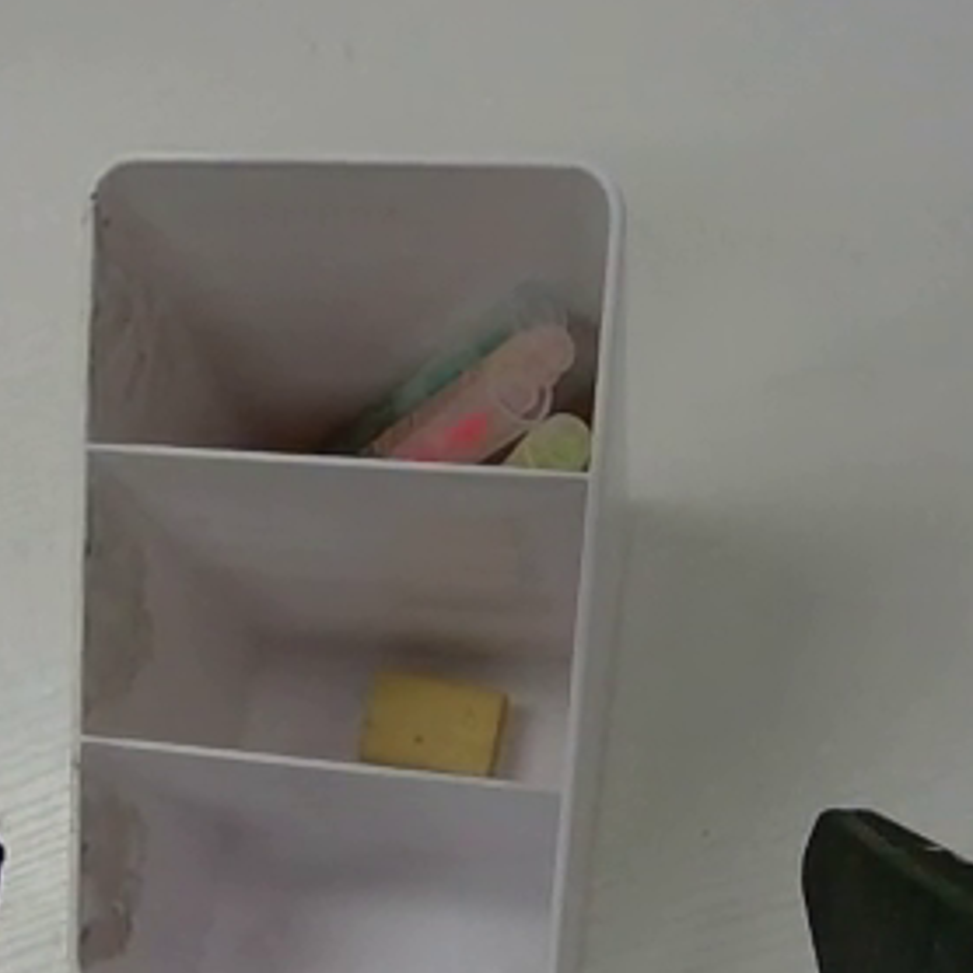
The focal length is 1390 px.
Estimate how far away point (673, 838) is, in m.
0.321
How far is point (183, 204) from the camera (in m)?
0.252
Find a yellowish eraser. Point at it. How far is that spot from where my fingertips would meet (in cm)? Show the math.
Where the fingertips would meet: at (391, 838), depth: about 14.9 cm
Yellowish eraser: at (435, 722), depth: about 32.4 cm
Forward = object depth - fingertip depth = 32.4 - 14.9 = 17.5 cm
Right of the fingertips: about 1.1 cm
Down from the fingertips: about -0.3 cm
Total distance = sqrt(forward^2 + right^2 + down^2) = sqrt(17.5^2 + 1.1^2 + (-0.3)^2) = 17.5 cm
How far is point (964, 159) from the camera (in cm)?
36.0
